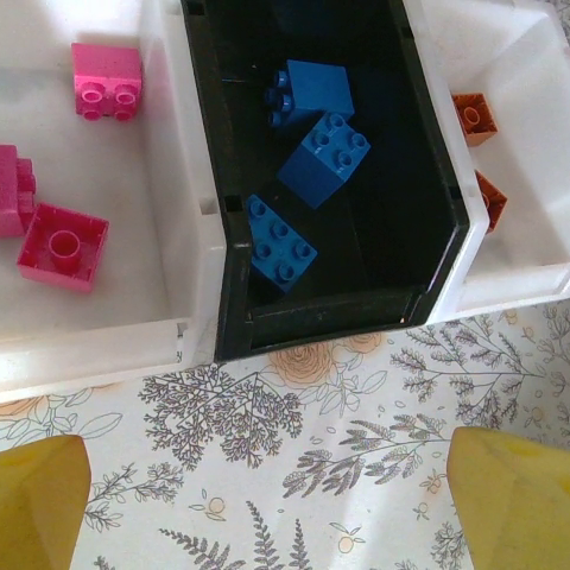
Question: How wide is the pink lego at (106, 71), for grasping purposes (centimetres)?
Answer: About 3.1 centimetres

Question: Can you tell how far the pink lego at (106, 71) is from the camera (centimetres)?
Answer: About 22.3 centimetres

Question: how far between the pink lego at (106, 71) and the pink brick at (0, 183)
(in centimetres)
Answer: About 7.5 centimetres

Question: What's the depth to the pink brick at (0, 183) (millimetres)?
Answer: About 195 millimetres

